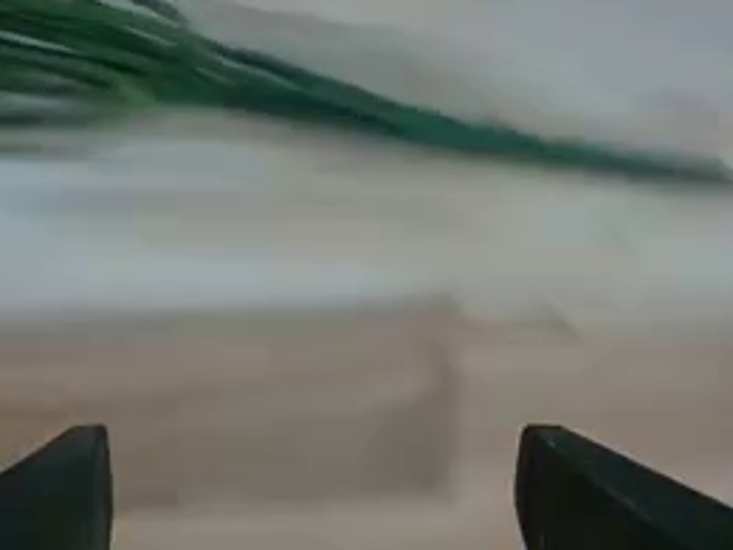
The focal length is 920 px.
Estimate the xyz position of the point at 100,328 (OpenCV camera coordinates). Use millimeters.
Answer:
(-45, 9, 148)

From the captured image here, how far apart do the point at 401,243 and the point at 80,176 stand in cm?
6.2

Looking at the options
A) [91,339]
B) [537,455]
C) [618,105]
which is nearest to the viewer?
[537,455]

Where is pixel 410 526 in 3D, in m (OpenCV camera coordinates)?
(0.008, 0.048, 0.177)

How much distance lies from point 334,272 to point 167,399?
3.9 cm

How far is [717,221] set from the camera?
8.63 inches

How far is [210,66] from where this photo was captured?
0.159 m

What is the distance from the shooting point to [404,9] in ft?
0.588

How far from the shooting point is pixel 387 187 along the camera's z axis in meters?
0.176

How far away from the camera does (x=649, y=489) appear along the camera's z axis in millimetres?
91

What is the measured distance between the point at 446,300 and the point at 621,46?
7.0cm

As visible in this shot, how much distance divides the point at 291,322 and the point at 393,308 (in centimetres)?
2.1

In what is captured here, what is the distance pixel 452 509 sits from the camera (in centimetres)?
18.2

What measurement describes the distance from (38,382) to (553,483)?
0.278 feet

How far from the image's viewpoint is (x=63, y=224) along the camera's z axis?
14.5cm

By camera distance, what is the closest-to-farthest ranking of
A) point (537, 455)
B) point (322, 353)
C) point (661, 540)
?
point (661, 540), point (537, 455), point (322, 353)

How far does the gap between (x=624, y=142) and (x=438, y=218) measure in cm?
5.1

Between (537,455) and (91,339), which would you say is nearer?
(537,455)

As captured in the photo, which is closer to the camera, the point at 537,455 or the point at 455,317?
the point at 537,455

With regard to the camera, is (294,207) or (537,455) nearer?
(537,455)

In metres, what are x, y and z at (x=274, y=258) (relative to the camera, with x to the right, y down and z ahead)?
(-0.017, -0.003, 0.164)

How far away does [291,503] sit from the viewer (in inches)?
6.47

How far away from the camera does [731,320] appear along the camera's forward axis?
221mm
